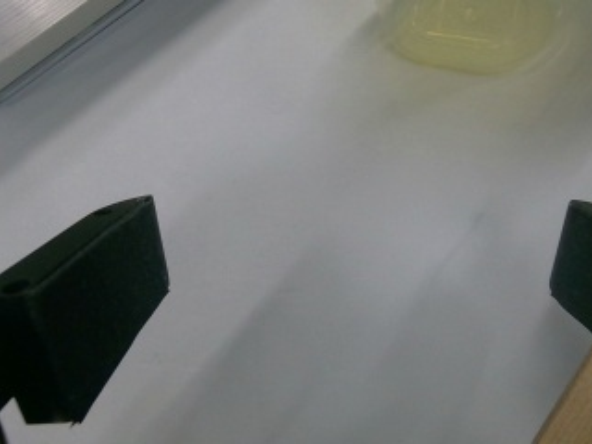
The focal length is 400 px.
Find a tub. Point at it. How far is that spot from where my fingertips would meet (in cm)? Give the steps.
Where the fingertips would meet: pixel (367, 245), depth ≈ 11.2 cm
Tub: pixel (470, 32), depth ≈ 16.7 cm
Ahead = object depth − fingertip depth = 16.7 − 11.2 = 5.5 cm
Right of the fingertips ≈ 4.9 cm
Down from the fingertips ≈ -8.6 cm
Total distance = √(ahead² + right² + down²) = √(5.5² + 4.9² + (-8.6)²) = 11.3 cm
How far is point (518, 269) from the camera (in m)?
0.119
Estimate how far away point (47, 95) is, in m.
0.186
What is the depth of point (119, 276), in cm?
7.0
